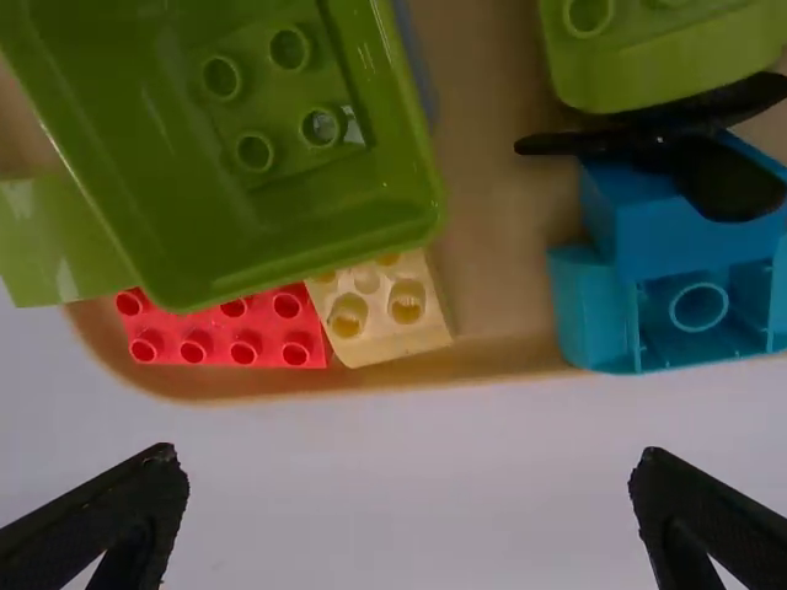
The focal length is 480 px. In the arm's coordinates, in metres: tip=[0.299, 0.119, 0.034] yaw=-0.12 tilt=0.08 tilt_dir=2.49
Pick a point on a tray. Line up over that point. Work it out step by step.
Tray: at (491, 359)
Going straight down, the gripper lands at: (417, 356)
Error right in the picture: about 0.023 m
Error up in the picture: about -0.007 m
Picture right, in the arm's axes = (cos(yaw), sin(yaw)) = (cos(-0.12), sin(-0.12)) = (0.993, -0.120)
Picture up, in the arm's axes = (-sin(yaw), cos(yaw)) = (0.120, 0.993)
Move = error right * picture right + error up * picture up = 0.023 * (0.993, -0.120) + (-0.007) * (0.120, 0.993) = (0.022, -0.010) m
Target = tip + move = (0.299, 0.119) + (0.022, -0.010) = (0.321, 0.109) m
Length of the move = sqrt(0.022^2 + (-0.010)^2) = 0.024 m
Lined up before moving (within 0.02 m)? 0.024 >= 0.02, so no
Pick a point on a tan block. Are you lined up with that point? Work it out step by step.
Tan block: at (383, 307)
Going straight down, the gripper lands at: (417, 356)
Error right in the picture: about -0.009 m
Error up in the picture: about 0.016 m
Picture right, in the arm's axes = (cos(yaw), sin(yaw)) = (cos(-0.12), sin(-0.12)) = (0.993, -0.120)
Picture up, in the arm's axes = (-sin(yaw), cos(yaw)) = (0.120, 0.993)
Move = error right * picture right + error up * picture up = -0.009 * (0.993, -0.120) + 0.016 * (0.120, 0.993) = (-0.007, 0.017) m
Target = tip + move = (0.299, 0.119) + (-0.007, 0.017) = (0.292, 0.136) m
Length of the move = sqrt((-0.007)^2 + 0.017^2) = 0.018 m
Lined up (within 0.02 m)? 0.018 < 0.02, so yes
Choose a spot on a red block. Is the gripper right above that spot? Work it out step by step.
Red block: at (223, 336)
Going straight down, the gripper lands at: (417, 356)
Error right in the picture: about -0.060 m
Error up in the picture: about 0.001 m
Picture right, in the arm's axes = (cos(yaw), sin(yaw)) = (cos(-0.12), sin(-0.12)) = (0.993, -0.120)
Picture up, in the arm's axes = (-sin(yaw), cos(yaw)) = (0.120, 0.993)
Move = error right * picture right + error up * picture up = -0.060 * (0.993, -0.120) + 0.001 * (0.120, 0.993) = (-0.059, 0.008) m
Target = tip + move = (0.299, 0.119) + (-0.059, 0.008) = (0.240, 0.127) m
Length of the move = sqrt((-0.059)^2 + 0.008^2) = 0.060 m
Lined up (within 0.02 m)? 0.060 >= 0.02, so no
